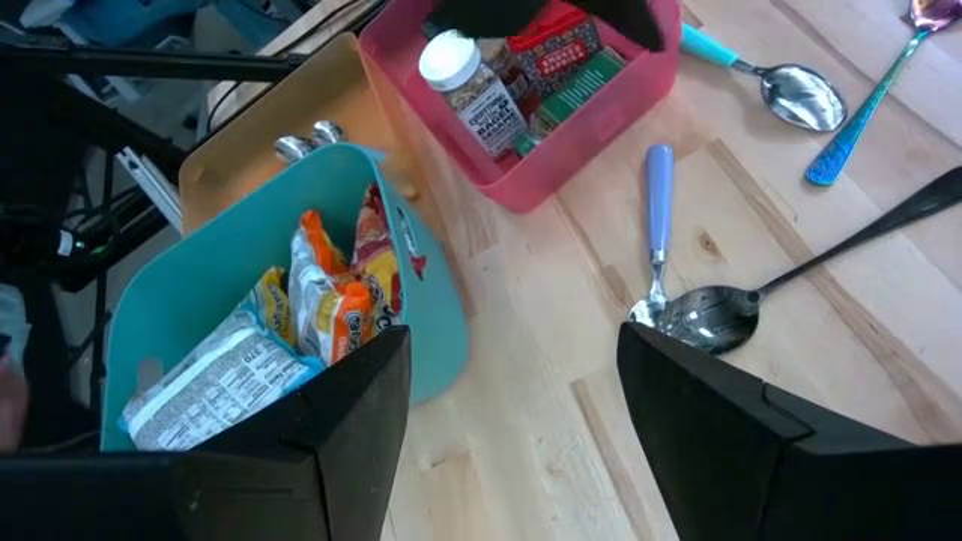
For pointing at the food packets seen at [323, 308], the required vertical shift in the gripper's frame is down.
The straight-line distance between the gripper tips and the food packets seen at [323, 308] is 26.1 cm.
